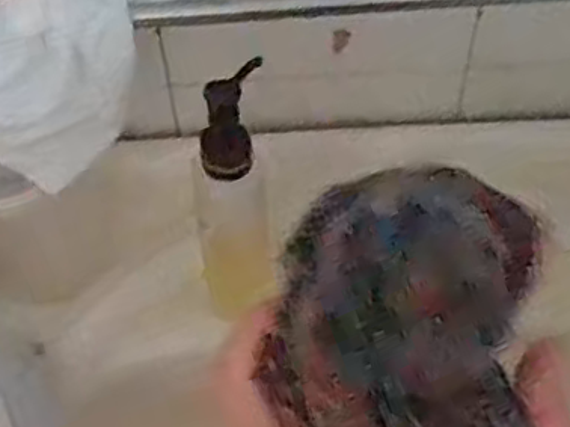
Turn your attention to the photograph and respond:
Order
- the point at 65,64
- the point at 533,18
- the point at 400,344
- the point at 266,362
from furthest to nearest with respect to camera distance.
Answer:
the point at 533,18 → the point at 65,64 → the point at 266,362 → the point at 400,344

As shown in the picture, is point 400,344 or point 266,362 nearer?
point 400,344

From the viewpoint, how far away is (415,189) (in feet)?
1.027

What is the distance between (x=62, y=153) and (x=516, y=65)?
0.317 metres

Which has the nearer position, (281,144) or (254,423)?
(254,423)

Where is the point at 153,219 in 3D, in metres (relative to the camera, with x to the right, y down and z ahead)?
(-0.094, 0.004, 0.648)

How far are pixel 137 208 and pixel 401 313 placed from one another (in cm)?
37.1

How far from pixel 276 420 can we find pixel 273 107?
322 millimetres

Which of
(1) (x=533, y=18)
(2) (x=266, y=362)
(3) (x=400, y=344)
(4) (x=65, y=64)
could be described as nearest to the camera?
(3) (x=400, y=344)

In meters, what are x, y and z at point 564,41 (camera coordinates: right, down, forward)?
(0.185, -0.114, 0.595)

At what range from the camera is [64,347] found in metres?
0.533

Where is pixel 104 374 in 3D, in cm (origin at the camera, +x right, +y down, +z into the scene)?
(-10.6, 9.5, 53.8)

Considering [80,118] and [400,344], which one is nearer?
[400,344]

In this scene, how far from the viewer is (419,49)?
608 millimetres

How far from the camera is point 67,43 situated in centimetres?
39.1

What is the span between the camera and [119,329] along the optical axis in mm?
551

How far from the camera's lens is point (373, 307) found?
298 mm

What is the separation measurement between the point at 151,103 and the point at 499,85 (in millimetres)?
237

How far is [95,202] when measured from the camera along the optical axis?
0.615 metres

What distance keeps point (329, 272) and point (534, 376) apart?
0.326ft

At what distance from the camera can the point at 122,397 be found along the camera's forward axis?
1.767 ft

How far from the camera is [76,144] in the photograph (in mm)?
455

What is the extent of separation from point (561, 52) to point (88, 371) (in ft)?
1.198
